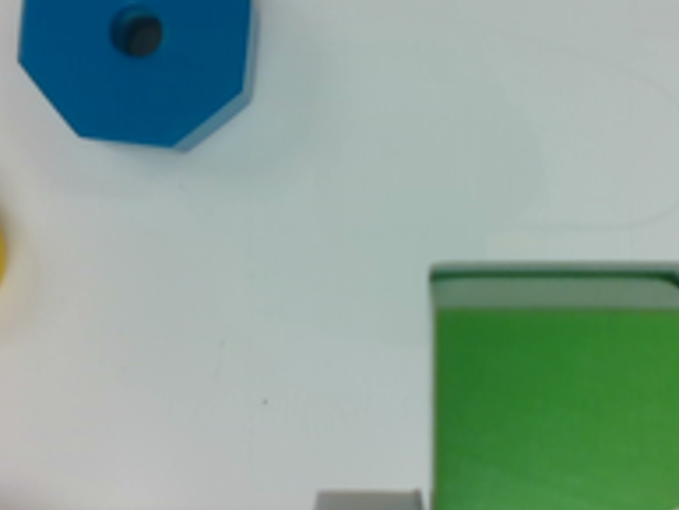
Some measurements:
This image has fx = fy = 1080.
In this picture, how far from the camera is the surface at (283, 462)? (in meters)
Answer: 0.371 meters
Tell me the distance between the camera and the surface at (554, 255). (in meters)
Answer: 0.367 meters
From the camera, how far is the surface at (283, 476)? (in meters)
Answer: 0.372 meters
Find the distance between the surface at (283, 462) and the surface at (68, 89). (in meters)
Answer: 0.142 meters
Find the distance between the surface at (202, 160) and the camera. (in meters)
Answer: 0.369 meters
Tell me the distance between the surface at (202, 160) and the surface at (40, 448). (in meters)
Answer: 0.111 meters
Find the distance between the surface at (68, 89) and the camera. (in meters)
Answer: 0.343 meters
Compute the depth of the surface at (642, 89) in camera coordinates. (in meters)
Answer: 0.364 meters
